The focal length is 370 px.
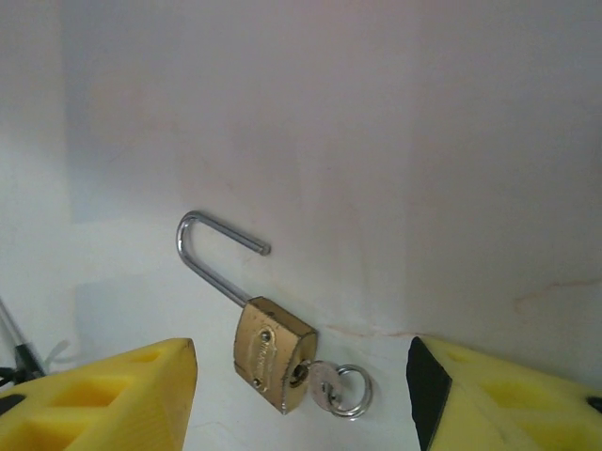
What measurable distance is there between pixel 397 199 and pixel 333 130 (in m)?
0.028

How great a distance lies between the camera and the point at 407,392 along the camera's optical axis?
0.098 meters

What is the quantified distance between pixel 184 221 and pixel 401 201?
0.104 metres

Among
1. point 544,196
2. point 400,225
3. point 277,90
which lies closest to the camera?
point 544,196

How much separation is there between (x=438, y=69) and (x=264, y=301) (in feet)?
0.291

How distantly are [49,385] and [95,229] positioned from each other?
19.7 cm

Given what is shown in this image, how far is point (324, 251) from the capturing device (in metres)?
0.112

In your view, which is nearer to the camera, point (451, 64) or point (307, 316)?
point (451, 64)

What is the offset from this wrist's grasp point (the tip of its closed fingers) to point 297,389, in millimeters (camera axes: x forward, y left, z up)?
(27, 2, -20)

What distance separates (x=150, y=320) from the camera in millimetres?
202

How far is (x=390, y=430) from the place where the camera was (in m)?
0.104

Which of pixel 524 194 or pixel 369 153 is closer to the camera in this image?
pixel 524 194

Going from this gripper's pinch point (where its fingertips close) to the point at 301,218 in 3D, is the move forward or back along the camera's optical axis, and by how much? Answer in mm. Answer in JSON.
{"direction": "forward", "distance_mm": 23}

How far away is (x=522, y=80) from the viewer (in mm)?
73

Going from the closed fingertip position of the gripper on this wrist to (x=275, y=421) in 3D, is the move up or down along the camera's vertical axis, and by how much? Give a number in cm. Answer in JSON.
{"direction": "down", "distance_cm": 4.0}

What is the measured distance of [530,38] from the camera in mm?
71

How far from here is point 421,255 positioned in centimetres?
9.1

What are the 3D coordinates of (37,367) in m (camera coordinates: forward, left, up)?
(0.419, 0.300, -0.163)

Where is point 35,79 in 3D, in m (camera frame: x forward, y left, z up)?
(0.295, 0.213, 0.118)

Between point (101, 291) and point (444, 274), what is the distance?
23.6 centimetres

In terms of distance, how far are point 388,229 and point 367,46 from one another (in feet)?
0.156

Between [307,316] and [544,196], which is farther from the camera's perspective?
[307,316]

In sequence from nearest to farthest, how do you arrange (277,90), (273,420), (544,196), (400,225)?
(544,196), (400,225), (277,90), (273,420)

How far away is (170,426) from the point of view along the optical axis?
78 millimetres

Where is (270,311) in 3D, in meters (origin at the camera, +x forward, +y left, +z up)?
(0.123, 0.010, -0.029)

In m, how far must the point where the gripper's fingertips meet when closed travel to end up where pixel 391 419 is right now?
0.033

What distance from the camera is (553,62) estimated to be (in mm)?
69
